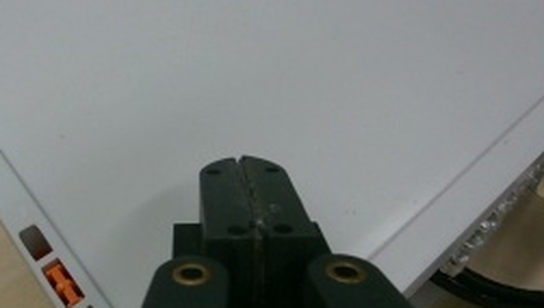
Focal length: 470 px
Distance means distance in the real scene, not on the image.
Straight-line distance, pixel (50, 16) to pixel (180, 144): 3 inches.
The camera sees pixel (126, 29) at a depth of 6 inches.
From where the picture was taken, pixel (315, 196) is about 5 inches away.
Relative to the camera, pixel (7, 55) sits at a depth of 6 inches.
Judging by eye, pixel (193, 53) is 6 inches from the camera.
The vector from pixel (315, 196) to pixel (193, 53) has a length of 3 inches.
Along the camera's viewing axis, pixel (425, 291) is 11 inches out.
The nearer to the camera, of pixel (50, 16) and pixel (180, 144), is pixel (180, 144).
